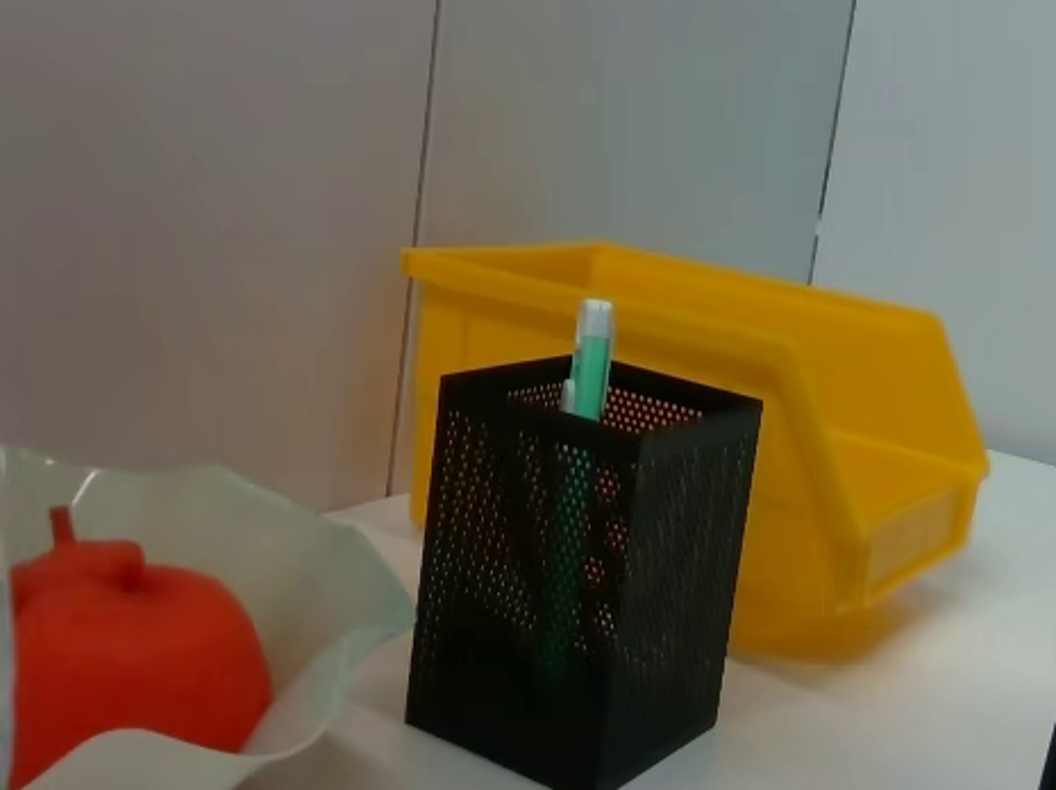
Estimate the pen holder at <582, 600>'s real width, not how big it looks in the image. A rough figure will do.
10 cm

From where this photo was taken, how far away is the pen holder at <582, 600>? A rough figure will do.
39 cm

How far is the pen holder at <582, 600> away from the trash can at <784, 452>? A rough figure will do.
12 cm

